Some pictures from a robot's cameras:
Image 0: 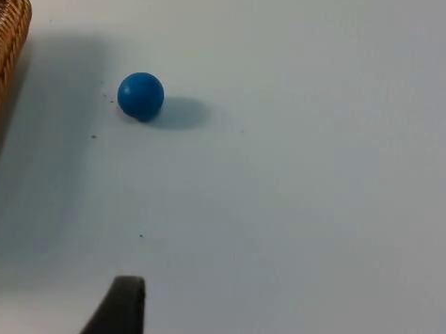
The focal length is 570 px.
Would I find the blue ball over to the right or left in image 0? Left
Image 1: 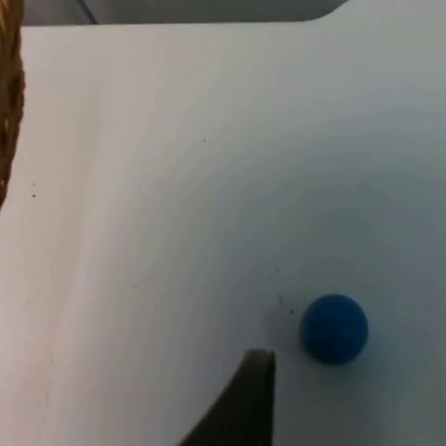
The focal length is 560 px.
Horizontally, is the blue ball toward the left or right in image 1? Right
